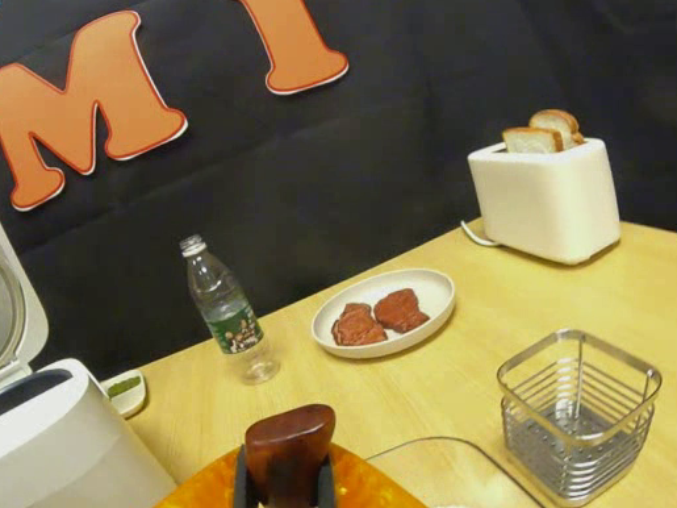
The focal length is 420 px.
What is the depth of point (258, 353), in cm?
54.0
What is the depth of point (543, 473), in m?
0.210
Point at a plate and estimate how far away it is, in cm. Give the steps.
Position in the image: (430, 283)
Opposite edges: (313, 335), (453, 293)
Size in the image = sqrt((453 - 313)**2 + (335 - 293)**2) = 146 px
True size ~ 20.4 cm
Distance = focal length * true size / size in the image = 420 * 20.4 / 146 = 58.7 cm
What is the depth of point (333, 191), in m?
0.755
